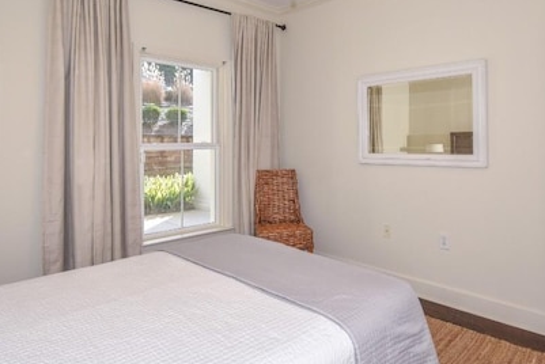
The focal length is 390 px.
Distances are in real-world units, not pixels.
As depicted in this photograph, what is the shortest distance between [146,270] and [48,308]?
1.56ft

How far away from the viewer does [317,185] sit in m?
3.86

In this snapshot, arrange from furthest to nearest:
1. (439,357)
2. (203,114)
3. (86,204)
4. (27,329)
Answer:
(203,114)
(86,204)
(439,357)
(27,329)

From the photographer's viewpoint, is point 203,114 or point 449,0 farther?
point 203,114

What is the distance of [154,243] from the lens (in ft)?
10.9

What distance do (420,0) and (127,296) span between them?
9.44ft

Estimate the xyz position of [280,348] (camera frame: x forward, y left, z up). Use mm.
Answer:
(1217, -28, -499)

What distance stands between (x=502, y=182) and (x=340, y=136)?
1435 millimetres

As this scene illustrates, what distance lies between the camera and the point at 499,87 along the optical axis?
2.59 m

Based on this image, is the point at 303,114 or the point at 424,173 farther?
the point at 303,114

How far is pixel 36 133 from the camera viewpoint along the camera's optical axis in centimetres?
266

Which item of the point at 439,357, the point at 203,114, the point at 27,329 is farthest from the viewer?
the point at 203,114

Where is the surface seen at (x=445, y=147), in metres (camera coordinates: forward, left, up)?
(2.92, -1.33, 0.27)

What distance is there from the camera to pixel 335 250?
3.78m

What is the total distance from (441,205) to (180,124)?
7.56ft

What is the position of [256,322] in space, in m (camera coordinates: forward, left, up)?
(1.38, 0.05, -0.48)

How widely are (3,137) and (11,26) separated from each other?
2.38ft

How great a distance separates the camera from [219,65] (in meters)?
3.64

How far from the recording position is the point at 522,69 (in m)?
2.47

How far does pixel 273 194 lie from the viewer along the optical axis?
3.82m

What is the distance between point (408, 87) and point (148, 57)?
216 centimetres

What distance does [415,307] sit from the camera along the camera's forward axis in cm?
161

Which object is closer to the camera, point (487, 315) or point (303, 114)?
point (487, 315)
